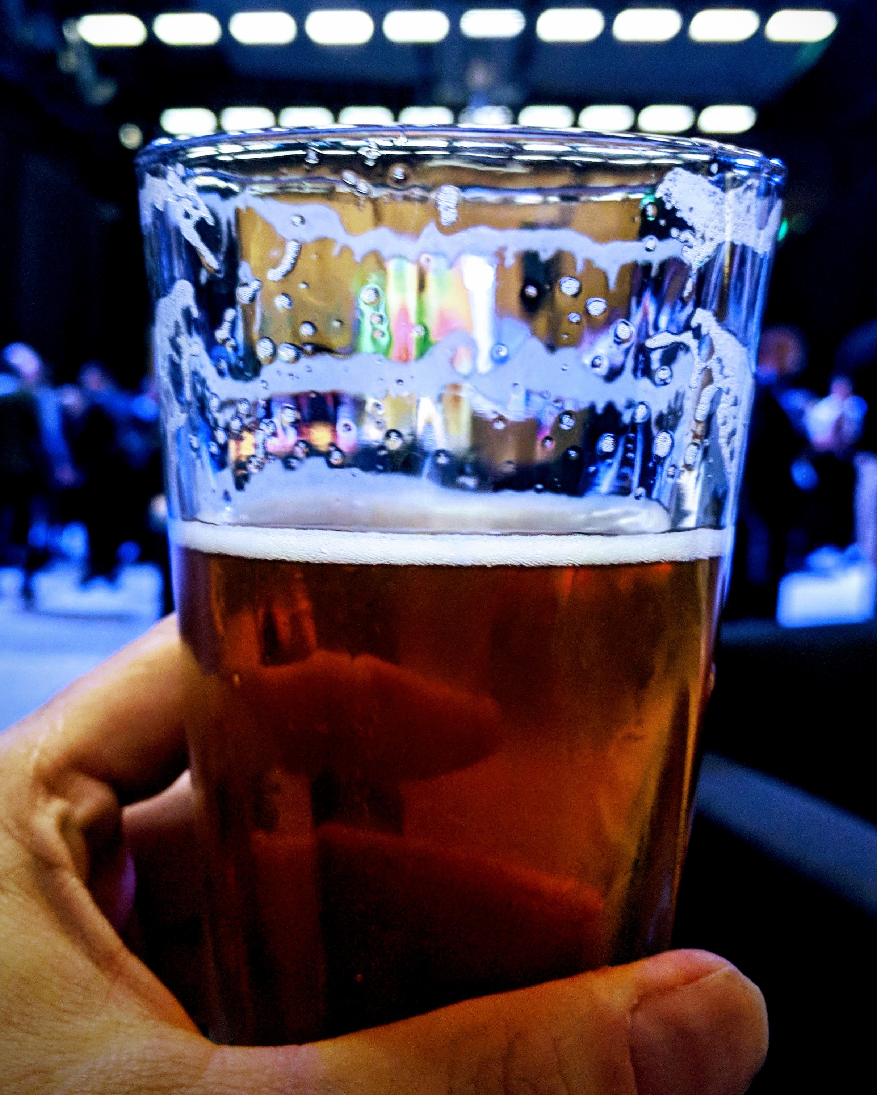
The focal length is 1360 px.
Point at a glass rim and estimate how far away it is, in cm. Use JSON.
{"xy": [472, 147], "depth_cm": 18.4}
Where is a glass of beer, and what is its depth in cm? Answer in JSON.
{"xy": [447, 541], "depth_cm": 18.4}
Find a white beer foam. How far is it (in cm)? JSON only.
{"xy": [449, 546], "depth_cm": 18.4}
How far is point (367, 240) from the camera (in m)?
0.19
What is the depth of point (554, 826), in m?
0.19
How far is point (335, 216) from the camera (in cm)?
19.3
